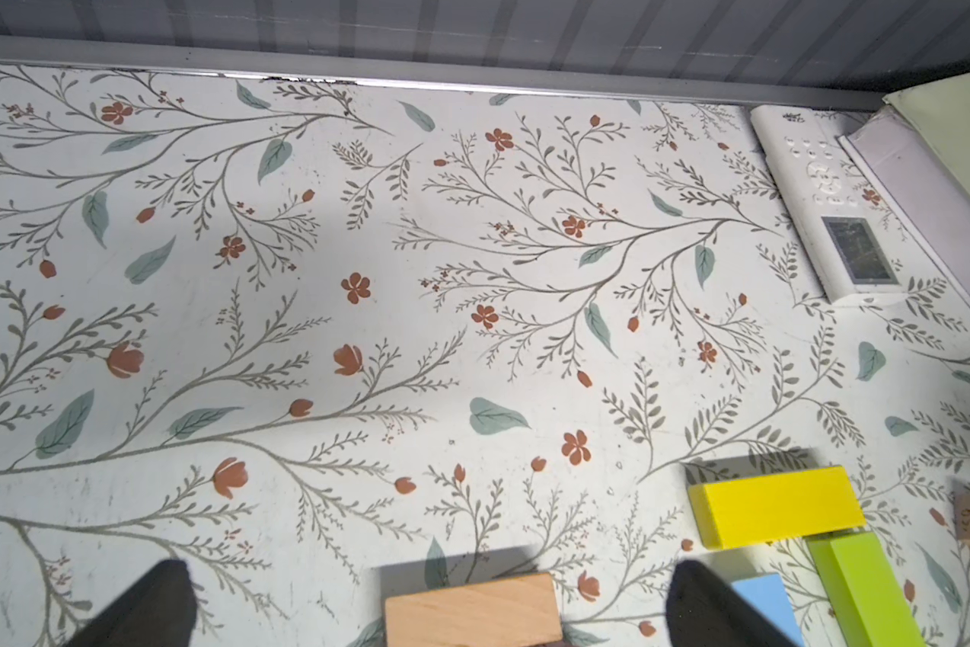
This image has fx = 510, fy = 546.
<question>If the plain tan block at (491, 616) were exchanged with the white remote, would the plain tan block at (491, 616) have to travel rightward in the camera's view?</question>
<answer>yes</answer>
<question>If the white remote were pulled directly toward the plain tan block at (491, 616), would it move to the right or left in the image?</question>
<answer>left</answer>
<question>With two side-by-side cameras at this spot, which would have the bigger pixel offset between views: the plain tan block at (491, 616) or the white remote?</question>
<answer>the plain tan block</answer>
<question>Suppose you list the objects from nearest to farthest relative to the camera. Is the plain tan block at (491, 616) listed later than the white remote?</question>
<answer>no</answer>
